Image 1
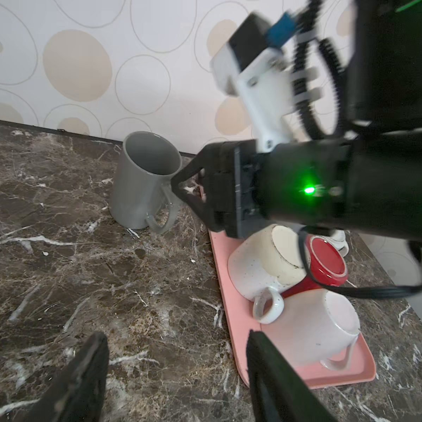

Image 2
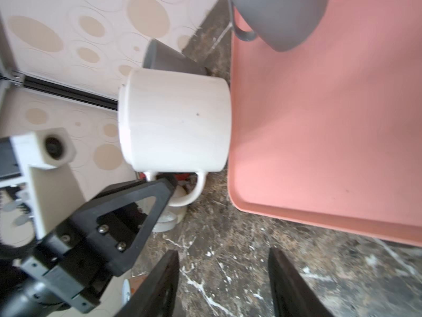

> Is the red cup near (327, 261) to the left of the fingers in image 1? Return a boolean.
False
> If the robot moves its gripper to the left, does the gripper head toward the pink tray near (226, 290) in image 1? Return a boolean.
False
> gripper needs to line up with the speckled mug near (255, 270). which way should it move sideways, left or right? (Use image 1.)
Right
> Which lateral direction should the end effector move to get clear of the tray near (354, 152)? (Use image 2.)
Left
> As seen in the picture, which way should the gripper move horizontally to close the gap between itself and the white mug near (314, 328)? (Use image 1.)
Right
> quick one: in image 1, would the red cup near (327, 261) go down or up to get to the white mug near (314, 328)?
Down
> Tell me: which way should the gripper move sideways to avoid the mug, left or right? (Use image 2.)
Right
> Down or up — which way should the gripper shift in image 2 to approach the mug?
Up
